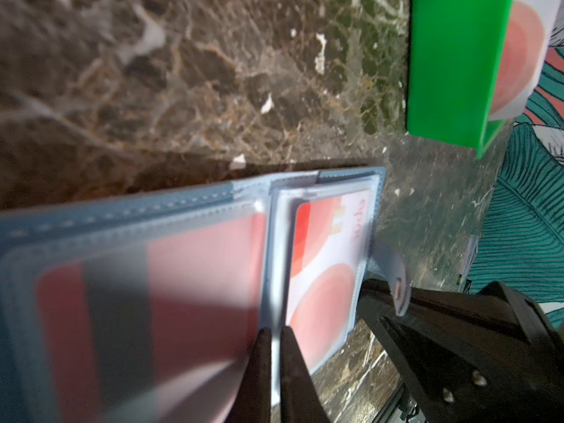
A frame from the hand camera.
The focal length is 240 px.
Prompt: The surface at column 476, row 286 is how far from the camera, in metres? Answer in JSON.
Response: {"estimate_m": 0.598}

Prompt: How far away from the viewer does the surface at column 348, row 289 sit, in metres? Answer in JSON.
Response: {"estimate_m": 0.134}

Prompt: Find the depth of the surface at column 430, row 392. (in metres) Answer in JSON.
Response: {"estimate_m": 0.127}

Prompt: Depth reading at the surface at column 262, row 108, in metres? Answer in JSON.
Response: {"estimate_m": 0.074}

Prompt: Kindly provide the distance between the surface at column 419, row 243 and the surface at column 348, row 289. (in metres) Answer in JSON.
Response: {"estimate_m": 0.134}

